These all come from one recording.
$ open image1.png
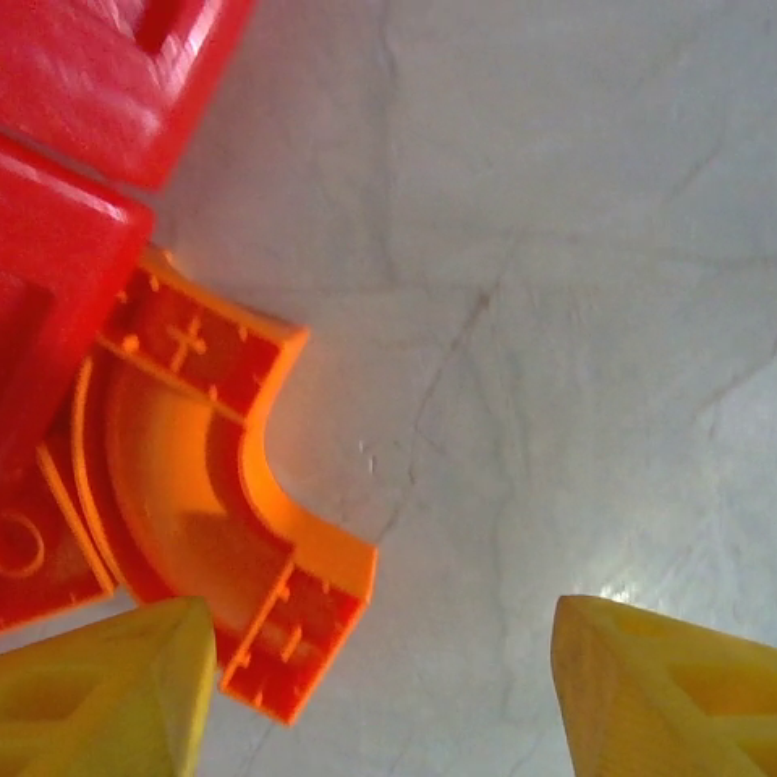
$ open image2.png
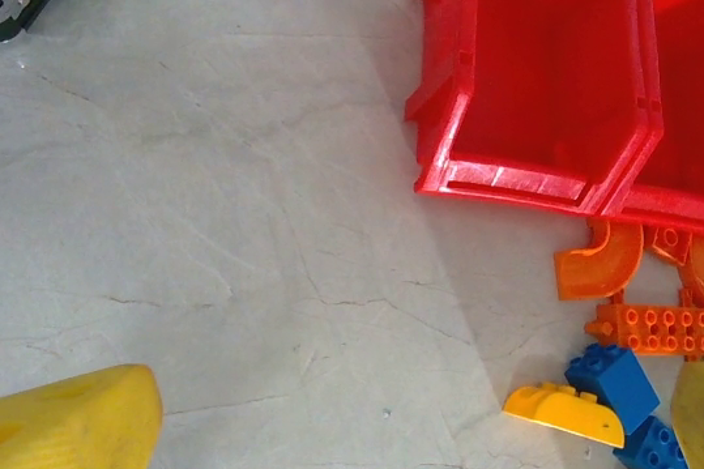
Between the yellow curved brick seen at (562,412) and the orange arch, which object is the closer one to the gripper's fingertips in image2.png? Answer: the yellow curved brick
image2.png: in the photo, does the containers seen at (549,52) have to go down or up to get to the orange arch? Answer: down
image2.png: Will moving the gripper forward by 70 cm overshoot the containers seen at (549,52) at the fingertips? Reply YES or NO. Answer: YES
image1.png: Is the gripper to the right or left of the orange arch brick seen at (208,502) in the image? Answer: right
